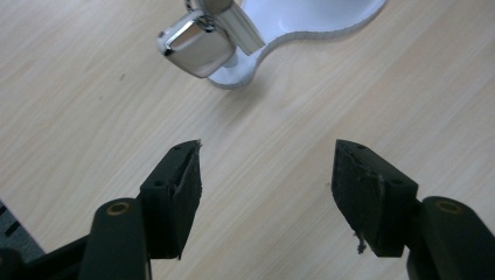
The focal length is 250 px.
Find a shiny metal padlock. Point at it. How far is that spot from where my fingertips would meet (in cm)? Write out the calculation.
Where the fingertips would meet: pixel (269, 157), depth ≈ 11.4 cm
Shiny metal padlock: pixel (196, 46), depth ≈ 17.6 cm
Ahead = object depth - fingertip depth = 17.6 - 11.4 = 6.2 cm
Right of the fingertips ≈ -4.5 cm
Down from the fingertips ≈ -7.3 cm
Total distance = √(ahead² + right² + down²) = √(6.2² + (-4.5)² + (-7.3)²) = 10.6 cm
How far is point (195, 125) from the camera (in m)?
0.272
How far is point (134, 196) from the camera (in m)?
0.268
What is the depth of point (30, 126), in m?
0.283
